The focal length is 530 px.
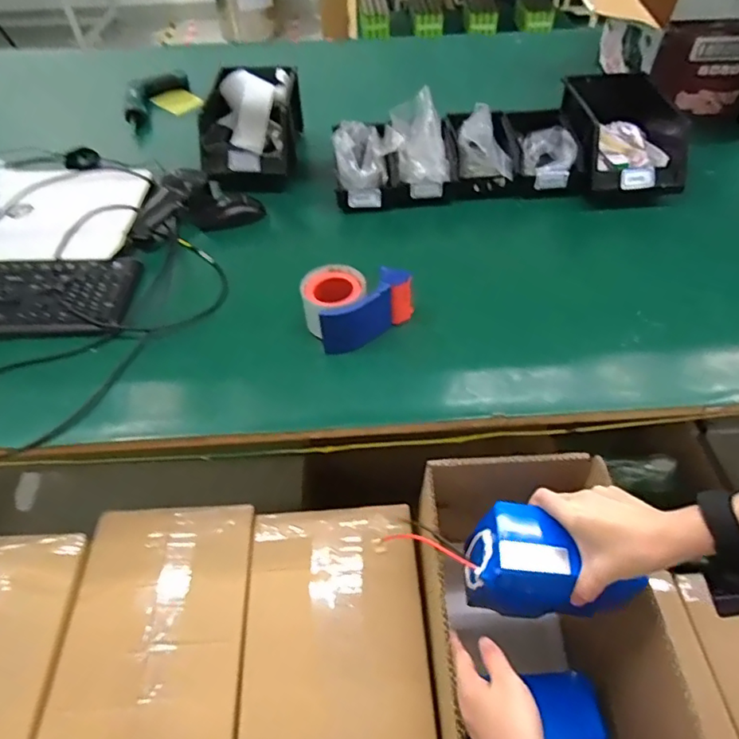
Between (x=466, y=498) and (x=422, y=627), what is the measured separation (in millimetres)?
167

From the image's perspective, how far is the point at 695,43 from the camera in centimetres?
101.9

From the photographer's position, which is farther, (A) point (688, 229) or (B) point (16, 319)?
(A) point (688, 229)

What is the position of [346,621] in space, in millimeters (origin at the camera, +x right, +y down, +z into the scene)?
(-27, 292, 613)

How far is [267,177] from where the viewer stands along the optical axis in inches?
38.56

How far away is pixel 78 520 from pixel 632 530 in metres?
1.48

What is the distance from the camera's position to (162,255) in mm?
876

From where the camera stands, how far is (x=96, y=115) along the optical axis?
4.569 feet

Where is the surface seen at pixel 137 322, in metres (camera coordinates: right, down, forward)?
(-0.336, -0.067, 0.766)

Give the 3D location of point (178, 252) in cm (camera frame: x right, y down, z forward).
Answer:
(-31.6, -19.3, 87.7)

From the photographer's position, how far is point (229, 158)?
0.95m

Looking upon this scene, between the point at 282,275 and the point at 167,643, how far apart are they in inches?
21.06

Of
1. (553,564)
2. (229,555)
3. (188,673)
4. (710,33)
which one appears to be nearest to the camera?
(553,564)

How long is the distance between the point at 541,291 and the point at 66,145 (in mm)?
1315

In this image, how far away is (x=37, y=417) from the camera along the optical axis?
0.67 metres

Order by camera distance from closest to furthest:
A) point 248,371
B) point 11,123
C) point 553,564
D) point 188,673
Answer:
point 553,564
point 188,673
point 248,371
point 11,123

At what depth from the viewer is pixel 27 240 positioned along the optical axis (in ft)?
2.85

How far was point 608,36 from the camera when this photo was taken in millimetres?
1269

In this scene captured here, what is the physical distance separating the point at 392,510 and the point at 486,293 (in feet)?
1.17

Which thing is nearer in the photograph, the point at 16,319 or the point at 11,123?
the point at 16,319

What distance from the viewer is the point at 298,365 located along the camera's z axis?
0.74 meters

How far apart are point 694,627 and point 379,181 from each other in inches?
34.94

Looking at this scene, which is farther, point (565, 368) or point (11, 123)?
point (11, 123)
